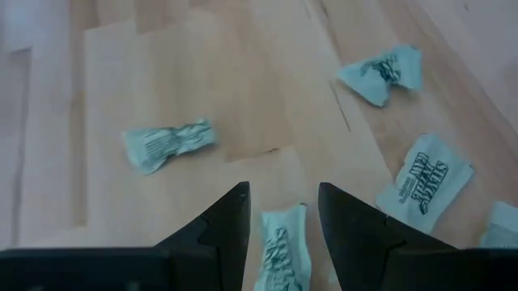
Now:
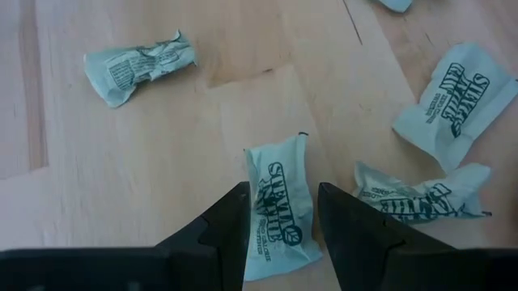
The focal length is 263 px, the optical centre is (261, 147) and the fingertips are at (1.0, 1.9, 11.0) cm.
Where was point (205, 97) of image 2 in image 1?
[222, 169]
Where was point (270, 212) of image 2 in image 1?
[276, 269]
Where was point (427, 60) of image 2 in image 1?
[401, 146]
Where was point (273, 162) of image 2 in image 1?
[279, 227]
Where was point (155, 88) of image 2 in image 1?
[181, 160]
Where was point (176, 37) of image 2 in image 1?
[200, 122]
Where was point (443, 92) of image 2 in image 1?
[412, 177]
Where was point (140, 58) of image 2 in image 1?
[170, 137]
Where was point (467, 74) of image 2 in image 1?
[431, 161]
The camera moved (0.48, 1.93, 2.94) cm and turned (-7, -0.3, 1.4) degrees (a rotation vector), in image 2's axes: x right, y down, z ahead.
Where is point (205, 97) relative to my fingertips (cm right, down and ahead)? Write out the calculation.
Same point in image 1: (222, 169)
Lens distortion: small
Corrected for the turn = (222, 169) rotated by (7, 0.3, -1.4) degrees = (224, 138)
Shift in y = 138 - 97 = 41 px
Pixels from centre = 138 - 147 = -9 px
Depth = (focal length * move down - pixels from centre * move ahead) / shift = (263 * 1.93 - (-9) * 2.94) / 41 = (507.59 - (-26.46)) / 41 = 534.05 / 41 = 13.0 cm
Right of the camera = (x - centre x) * depth / focal length = (205 - 261) * 13.0 / 263 = -2.8 cm
Down from the camera = (y - centre y) * depth / focal length = (97 - 147) * 13.0 / 263 = -2.5 cm
From the fingertips = (right, down, depth) - fingertips = (-2.8, -2.5, 13.0) - (1.0, 1.9, 11.0) = (-3.8, -4.4, 2.0) cm
Between the fingers? no
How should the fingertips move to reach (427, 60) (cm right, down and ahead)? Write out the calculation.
Same point in image 1: (401, 146)
Lens distortion: small
Corrected for the turn = (401, 146) rotated by (7, 0.3, -1.4) degrees = (404, 110)
Shift in y = 110 - 60 = 50 px
Pixels from centre = 110 - 147 = -37 px
Depth = (focal length * move down - pixels from centre * move ahead) / shift = (263 * 1.93 - (-37) * 2.94) / 50 = (507.59 - (-108.78)) / 50 = 616.37 / 50 = 12.3 cm
Right of the camera ≈ 7.9 cm
Down from the camera ≈ -4.2 cm
From the fingertips = (right, down, depth) - fingertips = (7.9, -4.2, 12.3) - (1.0, 1.9, 11.0) = (6.9, -6.1, 1.3) cm
Between the fingers? no
